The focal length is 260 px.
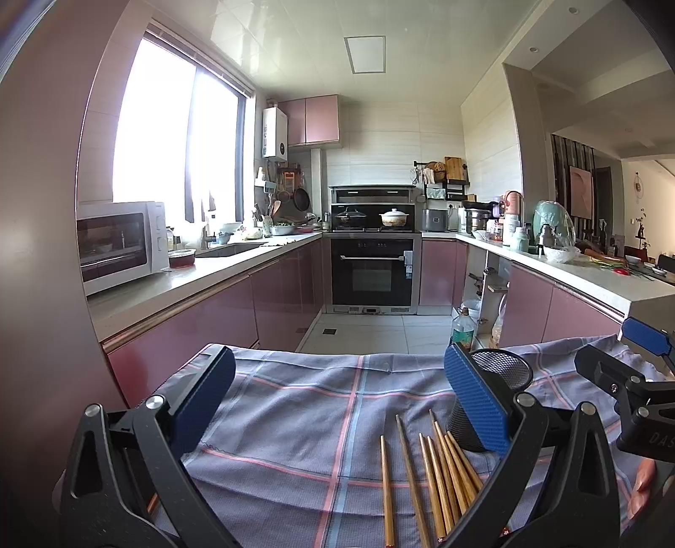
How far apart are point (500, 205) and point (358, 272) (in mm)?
1382

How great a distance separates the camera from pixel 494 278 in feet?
4.946

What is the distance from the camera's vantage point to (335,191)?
2704 mm

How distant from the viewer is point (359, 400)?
0.331 meters

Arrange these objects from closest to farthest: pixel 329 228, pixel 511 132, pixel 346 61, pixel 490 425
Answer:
pixel 490 425 → pixel 511 132 → pixel 346 61 → pixel 329 228

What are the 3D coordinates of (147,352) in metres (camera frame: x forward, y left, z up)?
(0.468, 0.452, -0.186)

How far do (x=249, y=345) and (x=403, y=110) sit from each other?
9.186 ft

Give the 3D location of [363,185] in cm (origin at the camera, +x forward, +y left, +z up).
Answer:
(265.3, -26.2, 93.5)

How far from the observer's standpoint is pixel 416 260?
89.84 inches

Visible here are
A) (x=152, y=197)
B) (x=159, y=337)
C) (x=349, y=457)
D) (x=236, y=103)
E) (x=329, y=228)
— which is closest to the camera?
(x=349, y=457)

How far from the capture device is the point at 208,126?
1.559 meters

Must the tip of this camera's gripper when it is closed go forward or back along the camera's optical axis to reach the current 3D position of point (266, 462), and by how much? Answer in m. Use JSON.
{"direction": "forward", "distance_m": 0.086}

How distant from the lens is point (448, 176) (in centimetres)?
252.6

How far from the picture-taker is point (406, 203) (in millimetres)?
2597

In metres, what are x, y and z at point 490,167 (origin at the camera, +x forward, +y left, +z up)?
(1.906, -1.354, 0.955)

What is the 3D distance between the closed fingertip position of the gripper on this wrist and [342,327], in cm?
213.1

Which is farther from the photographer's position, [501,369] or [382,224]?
[382,224]

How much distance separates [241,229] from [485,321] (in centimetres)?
203.9

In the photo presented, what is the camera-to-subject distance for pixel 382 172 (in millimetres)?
2666

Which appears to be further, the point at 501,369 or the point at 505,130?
the point at 505,130

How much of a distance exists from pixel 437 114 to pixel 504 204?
1558 millimetres

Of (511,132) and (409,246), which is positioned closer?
(511,132)

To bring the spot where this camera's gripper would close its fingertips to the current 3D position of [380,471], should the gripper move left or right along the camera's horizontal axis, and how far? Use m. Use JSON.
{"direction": "right", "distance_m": 0.043}

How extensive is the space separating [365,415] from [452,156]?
2.942m

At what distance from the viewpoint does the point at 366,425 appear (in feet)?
0.910

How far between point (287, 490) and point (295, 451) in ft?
0.180

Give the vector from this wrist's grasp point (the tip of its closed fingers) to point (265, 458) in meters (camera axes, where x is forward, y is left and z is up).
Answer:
(0.091, 0.080, -0.166)
